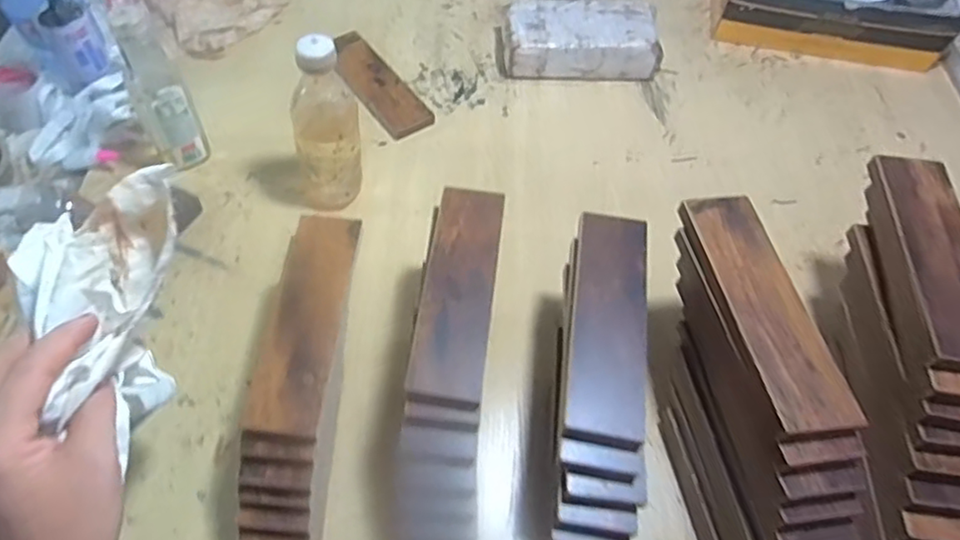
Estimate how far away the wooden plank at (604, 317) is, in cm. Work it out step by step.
Opposite edges: (613, 216), (601, 444)
True size ≈ 19.2 cm
Size in the image = √((613 − 601)² + (444 − 216)²) = 228 px
Focal length ≈ 630 px
Depth = focal length × true size ÷ size in the image = 630 × 19.2 ÷ 228 = 53.1 cm
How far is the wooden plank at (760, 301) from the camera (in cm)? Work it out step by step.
Opposite edges: (701, 198), (827, 434)
True size ≈ 21.4 cm
Size in the image = √((827 − 701)² + (434 − 198)²) = 268 px
Depth = focal length × true size ÷ size in the image = 630 × 21.4 ÷ 268 = 50.3 cm
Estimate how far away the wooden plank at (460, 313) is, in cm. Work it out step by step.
Opposite edges: (471, 189), (440, 406)
True size ≈ 18.9 cm
Size in the image = √((471 − 440)² + (406 − 189)²) = 219 px
Depth = focal length × true size ÷ size in the image = 630 × 18.9 ÷ 219 = 54.4 cm
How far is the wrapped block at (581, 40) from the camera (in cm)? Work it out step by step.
Opposite edges: (500, 40), (660, 42)
True size ≈ 22.7 cm
Size in the image = √((660 − 500)² + (42 − 40)²) = 160 px
Depth = focal length × true size ÷ size in the image = 630 × 22.7 ÷ 160 = 89.4 cm
